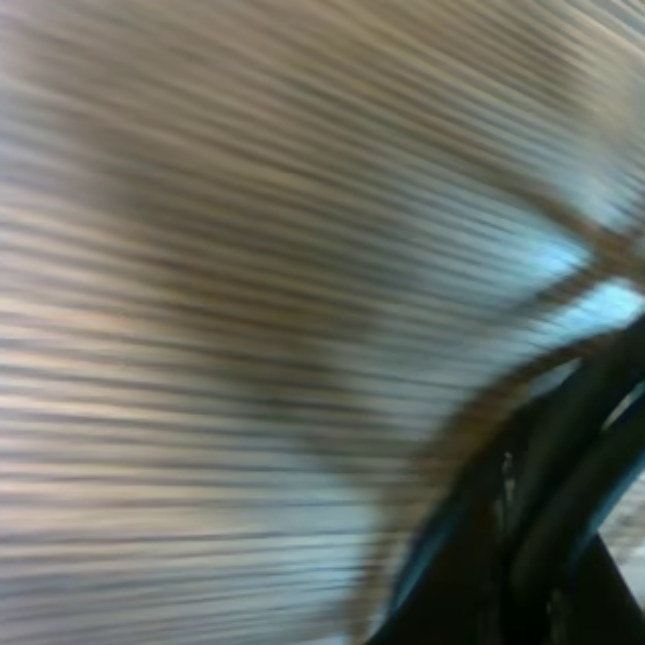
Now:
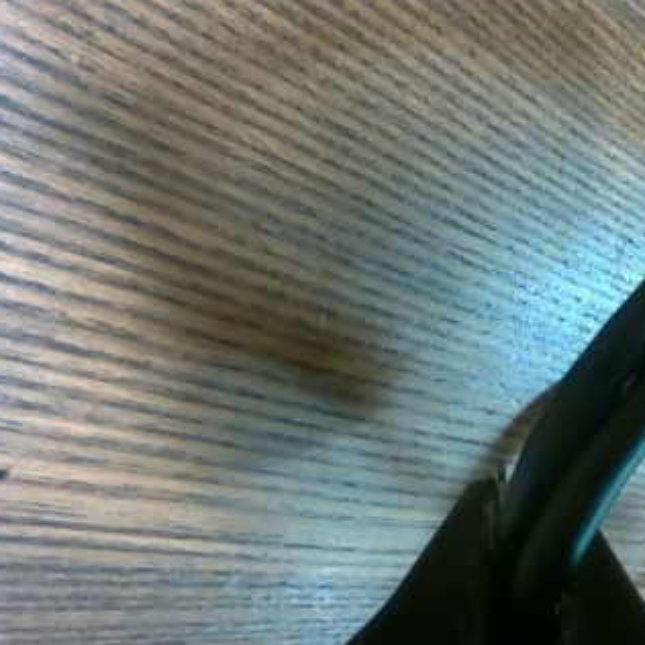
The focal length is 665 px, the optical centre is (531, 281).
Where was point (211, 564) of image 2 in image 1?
[37, 570]
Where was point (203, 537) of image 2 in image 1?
[20, 541]
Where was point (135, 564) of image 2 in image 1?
out of view
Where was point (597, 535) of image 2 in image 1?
on the gripper
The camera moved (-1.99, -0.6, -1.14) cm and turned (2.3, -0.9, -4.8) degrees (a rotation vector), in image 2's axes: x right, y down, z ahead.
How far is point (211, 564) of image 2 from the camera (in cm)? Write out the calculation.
Match in image 1: (37, 570)
Lens distortion: too large to triangulate
Depth by eye ~ 9.9 cm
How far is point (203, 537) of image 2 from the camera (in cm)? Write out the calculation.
Match in image 1: (20, 541)
Lens distortion: too large to triangulate
Depth by eye ~ 9.7 cm
